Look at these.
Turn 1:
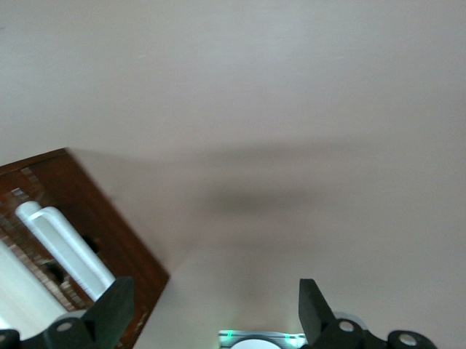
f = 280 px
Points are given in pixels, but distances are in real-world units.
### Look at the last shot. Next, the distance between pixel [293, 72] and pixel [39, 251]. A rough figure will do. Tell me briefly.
Around 47 centimetres, point to point.

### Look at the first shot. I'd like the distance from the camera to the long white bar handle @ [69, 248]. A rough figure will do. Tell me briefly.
Around 44 centimetres.

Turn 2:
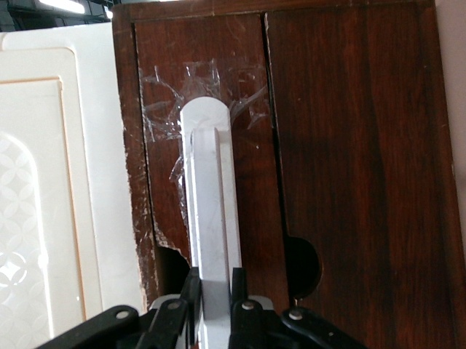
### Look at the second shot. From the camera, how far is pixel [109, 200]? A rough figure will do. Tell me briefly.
Pixel [109, 200] sits about 19 centimetres away.

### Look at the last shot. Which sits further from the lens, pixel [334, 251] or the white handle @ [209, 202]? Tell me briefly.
It would be pixel [334, 251].

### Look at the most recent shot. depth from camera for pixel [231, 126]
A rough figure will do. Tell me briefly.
17 centimetres, roughly.

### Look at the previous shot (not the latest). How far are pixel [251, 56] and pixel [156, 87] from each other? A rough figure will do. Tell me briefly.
Around 17 centimetres, point to point.

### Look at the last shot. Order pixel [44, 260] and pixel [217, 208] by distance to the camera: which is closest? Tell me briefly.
Pixel [217, 208], I think.

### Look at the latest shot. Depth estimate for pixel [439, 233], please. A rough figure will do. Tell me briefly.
Roughly 18 centimetres.

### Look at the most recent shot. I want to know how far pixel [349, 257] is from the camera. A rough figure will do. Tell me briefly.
The depth is 18 centimetres.

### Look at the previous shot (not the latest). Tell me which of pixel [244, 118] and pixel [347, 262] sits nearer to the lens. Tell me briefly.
Pixel [244, 118] is nearer the lens.

